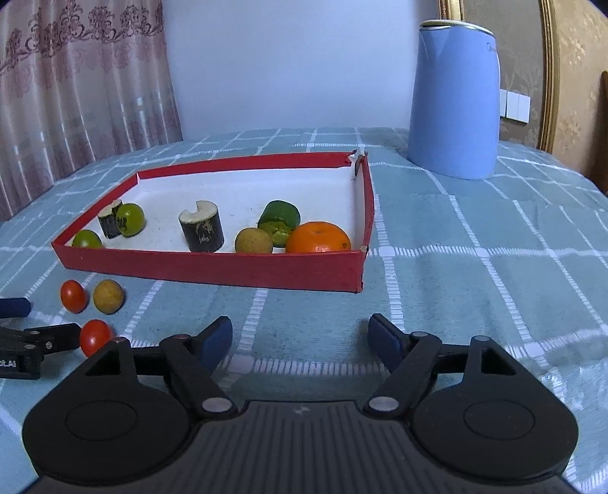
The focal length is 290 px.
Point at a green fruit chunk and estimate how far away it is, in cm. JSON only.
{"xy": [85, 239], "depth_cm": 22.7}
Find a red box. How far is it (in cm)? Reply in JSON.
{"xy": [328, 186], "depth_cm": 31.9}
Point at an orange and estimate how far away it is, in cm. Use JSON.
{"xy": [313, 235], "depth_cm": 18.8}
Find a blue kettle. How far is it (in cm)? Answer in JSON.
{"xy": [455, 122], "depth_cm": 31.4}
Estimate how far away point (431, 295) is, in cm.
17.8
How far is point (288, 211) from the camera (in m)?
0.23
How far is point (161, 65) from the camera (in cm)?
107.0
